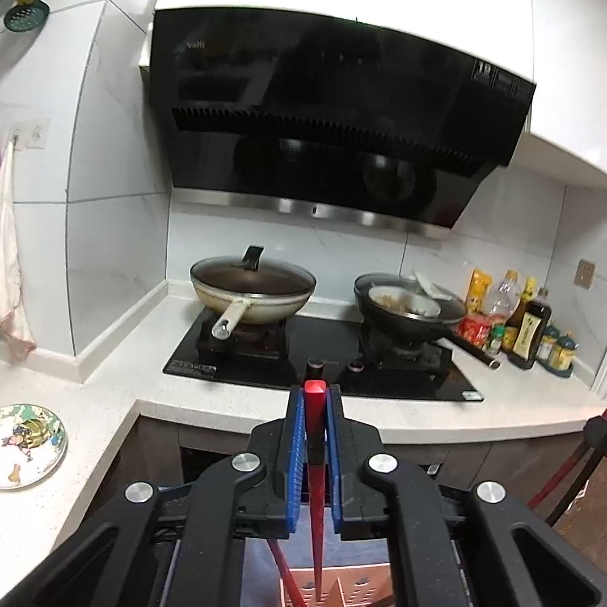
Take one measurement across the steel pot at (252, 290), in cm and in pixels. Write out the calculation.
True size ≈ 17.4 cm
Opposite edges: (244, 255), (268, 323)
Apparent size = √((268 − 244)² + (323 − 255)²) = 72 px
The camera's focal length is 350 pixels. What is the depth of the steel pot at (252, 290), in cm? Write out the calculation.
Distance = focal length × true size ÷ apparent size = 350 × 17.4 ÷ 72 = 84.6 cm
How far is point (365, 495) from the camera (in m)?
0.073
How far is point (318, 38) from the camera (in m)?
0.569
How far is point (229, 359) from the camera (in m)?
0.800
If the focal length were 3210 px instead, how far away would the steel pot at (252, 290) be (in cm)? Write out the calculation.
Distance = focal length × true size ÷ apparent size = 3210 × 17.4 ÷ 72 = 775.7 cm
